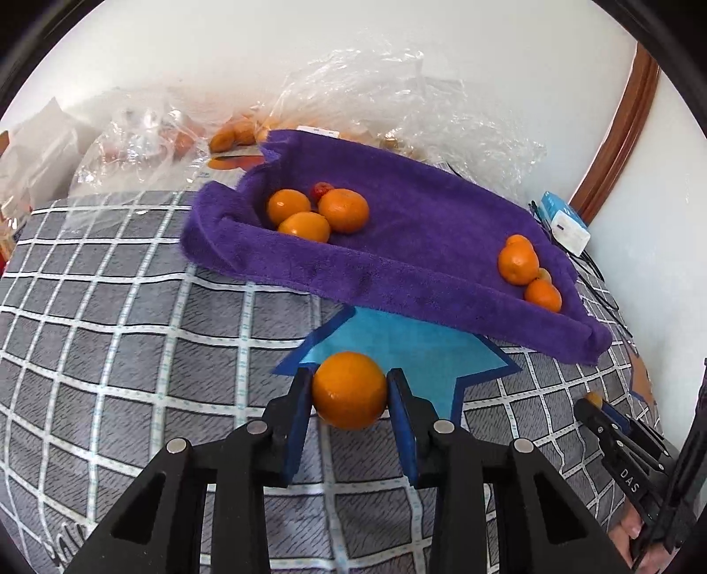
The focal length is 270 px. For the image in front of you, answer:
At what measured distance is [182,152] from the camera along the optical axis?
19.9cm

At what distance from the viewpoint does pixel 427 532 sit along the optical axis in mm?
96

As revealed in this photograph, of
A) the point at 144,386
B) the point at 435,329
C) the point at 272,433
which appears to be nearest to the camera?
the point at 272,433

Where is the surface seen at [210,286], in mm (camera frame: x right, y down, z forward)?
(-87, -13, 155)

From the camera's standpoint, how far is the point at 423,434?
0.245 feet

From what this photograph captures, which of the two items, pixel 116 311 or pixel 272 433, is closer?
pixel 272 433

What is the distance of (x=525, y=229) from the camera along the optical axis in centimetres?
29.9

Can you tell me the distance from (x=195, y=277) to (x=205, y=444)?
11.5 cm

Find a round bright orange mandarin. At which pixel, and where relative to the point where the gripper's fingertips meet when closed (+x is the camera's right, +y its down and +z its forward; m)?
(349,391), offset (0.000, -0.002, -0.030)

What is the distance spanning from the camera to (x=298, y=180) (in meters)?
0.242

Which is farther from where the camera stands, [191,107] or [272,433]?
[191,107]

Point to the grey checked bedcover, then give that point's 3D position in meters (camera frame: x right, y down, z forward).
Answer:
(133, 353), at (-0.118, 0.026, 0.113)

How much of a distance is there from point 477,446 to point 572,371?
8.50 inches

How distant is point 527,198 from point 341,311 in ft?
1.826

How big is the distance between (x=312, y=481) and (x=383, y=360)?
0.080m

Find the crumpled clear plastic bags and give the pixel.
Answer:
(389, 84)

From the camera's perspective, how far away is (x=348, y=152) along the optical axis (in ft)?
0.896

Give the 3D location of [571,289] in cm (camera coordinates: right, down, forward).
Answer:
(23.7, -1.8, 21.8)

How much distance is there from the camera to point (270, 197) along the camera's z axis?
7.25 inches

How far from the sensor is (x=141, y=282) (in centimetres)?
14.1
